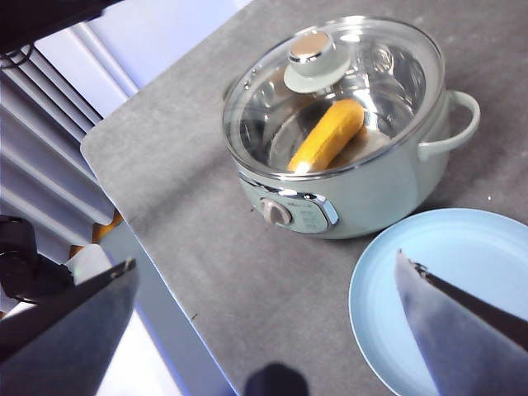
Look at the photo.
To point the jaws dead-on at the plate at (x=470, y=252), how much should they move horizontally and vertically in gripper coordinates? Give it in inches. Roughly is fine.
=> 8 in to the right, 5 in down.
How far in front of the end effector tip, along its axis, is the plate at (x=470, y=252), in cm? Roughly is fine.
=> 22 cm.
